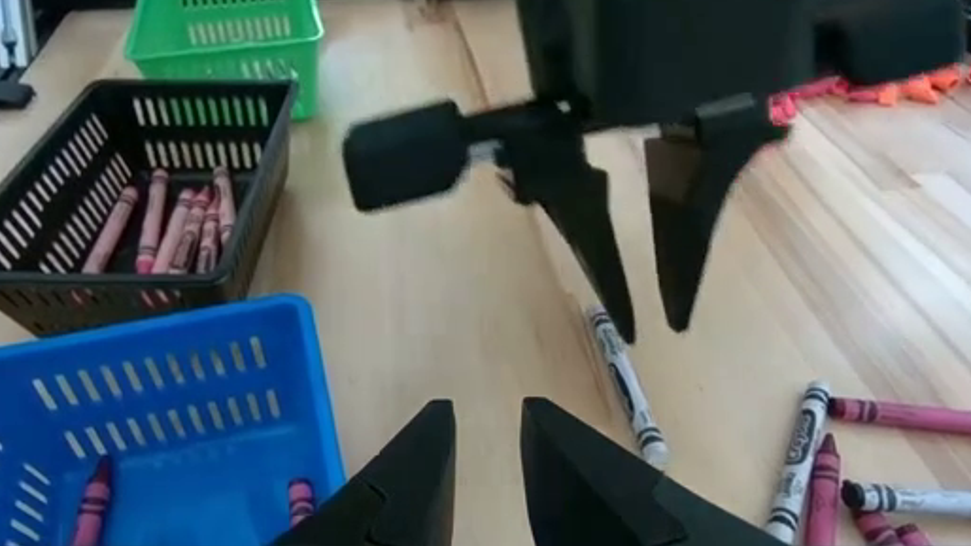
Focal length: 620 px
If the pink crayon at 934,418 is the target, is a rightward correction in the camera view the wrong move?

no

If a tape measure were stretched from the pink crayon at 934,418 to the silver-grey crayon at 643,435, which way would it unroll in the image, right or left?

left

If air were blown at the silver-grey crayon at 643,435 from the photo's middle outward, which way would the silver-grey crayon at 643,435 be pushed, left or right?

right

